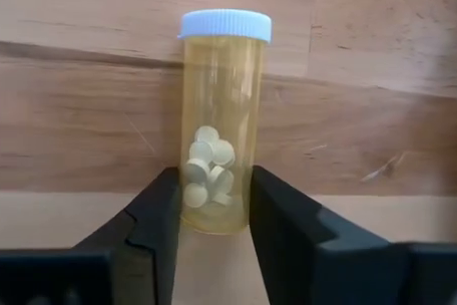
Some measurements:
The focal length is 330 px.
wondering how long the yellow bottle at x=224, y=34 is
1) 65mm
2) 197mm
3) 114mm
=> 1
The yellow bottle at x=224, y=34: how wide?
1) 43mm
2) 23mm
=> 2
